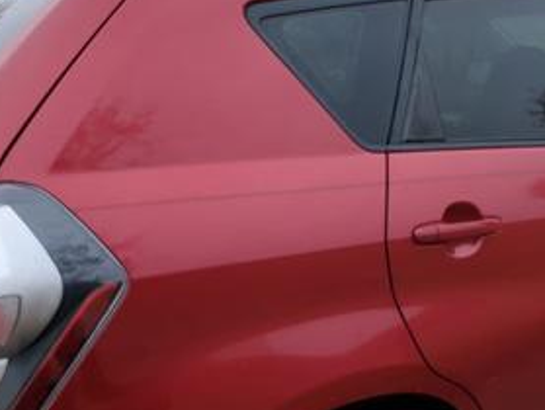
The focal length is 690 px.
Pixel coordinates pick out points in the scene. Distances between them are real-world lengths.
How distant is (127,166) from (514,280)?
925 millimetres

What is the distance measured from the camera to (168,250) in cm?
121

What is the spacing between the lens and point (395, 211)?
1413mm

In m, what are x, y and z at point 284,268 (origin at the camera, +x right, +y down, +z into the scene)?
(0.02, 0.12, 1.30)

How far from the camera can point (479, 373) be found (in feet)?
5.22

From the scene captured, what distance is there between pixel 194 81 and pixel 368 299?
54 cm

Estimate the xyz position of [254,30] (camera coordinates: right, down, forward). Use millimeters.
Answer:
(-30, -339, 1426)

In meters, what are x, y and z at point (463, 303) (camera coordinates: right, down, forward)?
(0.44, 0.22, 1.52)

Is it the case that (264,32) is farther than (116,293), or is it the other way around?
(264,32)

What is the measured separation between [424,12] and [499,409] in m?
0.99

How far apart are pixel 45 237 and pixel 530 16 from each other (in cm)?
133

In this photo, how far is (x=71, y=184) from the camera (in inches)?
48.1

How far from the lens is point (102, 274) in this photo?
1.17m

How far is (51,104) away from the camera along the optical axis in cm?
129

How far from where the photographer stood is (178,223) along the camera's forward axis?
1.24 m

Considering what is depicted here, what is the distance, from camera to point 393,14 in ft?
5.15

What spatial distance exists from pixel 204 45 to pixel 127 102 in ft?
0.63

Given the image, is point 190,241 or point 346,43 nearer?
point 190,241

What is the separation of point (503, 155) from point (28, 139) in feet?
3.33

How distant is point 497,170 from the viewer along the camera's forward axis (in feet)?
5.13
